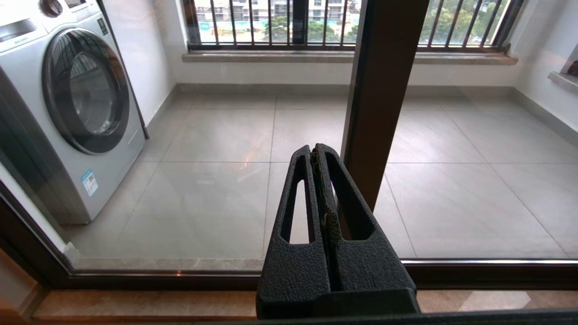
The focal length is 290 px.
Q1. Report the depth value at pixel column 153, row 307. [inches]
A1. Its depth is about 38.6 in.

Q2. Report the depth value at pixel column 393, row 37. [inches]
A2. Its depth is about 17.0 in.

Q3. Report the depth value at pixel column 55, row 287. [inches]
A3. Its depth is about 40.3 in.

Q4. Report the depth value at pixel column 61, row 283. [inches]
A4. Its depth is about 40.2 in.

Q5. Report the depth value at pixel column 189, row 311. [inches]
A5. Its depth is about 38.1 in.

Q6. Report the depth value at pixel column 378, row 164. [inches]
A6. Its depth is about 23.4 in.

